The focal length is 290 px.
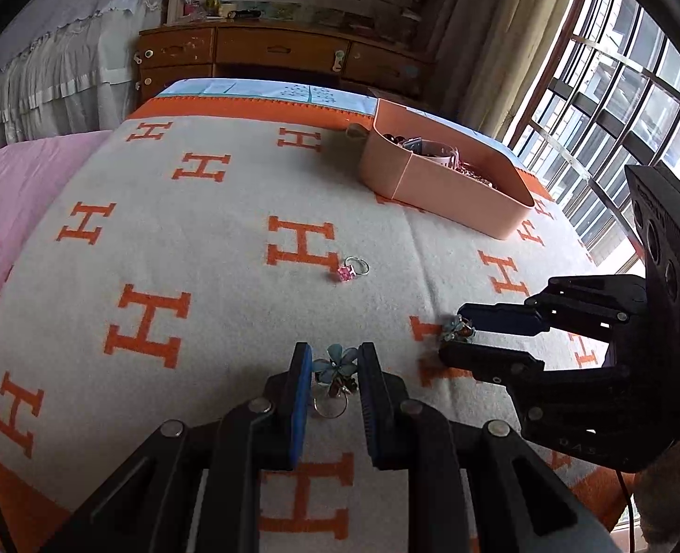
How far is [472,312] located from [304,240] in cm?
11.6

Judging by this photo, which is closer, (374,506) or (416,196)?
(374,506)

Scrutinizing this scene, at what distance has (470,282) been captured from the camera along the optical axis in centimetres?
20.1

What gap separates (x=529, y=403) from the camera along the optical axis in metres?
0.100

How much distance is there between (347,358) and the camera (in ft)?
0.410

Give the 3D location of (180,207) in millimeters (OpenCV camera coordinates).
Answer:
(-114, -50, 179)

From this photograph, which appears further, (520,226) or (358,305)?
(520,226)

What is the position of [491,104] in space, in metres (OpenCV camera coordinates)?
(0.405, -0.455, 0.583)

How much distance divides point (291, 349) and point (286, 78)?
111.4 cm

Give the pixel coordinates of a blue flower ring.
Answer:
(334, 365)

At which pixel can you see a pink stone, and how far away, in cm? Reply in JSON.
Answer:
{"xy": [353, 268], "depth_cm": 18.1}

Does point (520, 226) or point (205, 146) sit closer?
point (205, 146)

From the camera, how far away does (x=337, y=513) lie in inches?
3.77

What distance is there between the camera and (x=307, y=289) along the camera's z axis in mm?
164

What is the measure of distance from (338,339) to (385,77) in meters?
1.080

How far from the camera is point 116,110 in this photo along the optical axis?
2.526 feet

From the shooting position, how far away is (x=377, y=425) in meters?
0.074

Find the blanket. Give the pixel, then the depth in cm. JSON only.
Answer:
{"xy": [201, 252], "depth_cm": 16.1}

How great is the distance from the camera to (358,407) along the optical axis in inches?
5.11

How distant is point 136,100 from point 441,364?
4.684 ft
